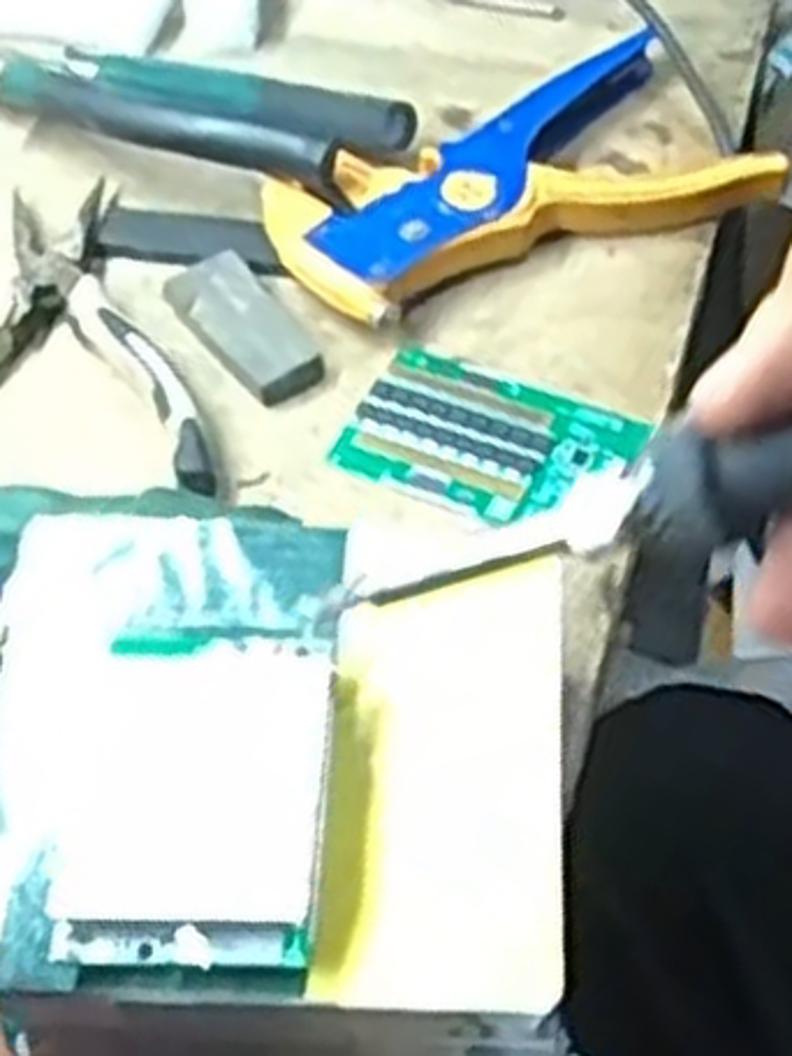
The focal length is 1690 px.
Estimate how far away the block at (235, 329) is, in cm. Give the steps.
Edges: (192, 265), (305, 395)
True span ≈ 5.5 cm
Span in pixels = √((305 − 192)² + (395 − 265)²) = 172 px
Distance = focal length × true span / span in pixels = 1690 × 5.5 / 172 = 54.0 cm
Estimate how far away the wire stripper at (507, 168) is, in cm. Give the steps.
Edges: (348, 320), (776, 154)
True span ≈ 15.7 cm
Span in pixels = √((776 − 348)² + (320 − 154)²) = 459 px
Distance = focal length × true span / span in pixels = 1690 × 15.7 / 459 = 57.8 cm
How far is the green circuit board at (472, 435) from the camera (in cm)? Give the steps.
Edges: (376, 376), (637, 464)
True span ≈ 8.3 cm
Span in pixels = √((637 − 376)² + (464 − 376)²) = 275 px
Distance = focal length × true span / span in pixels = 1690 × 8.3 / 275 = 51.0 cm
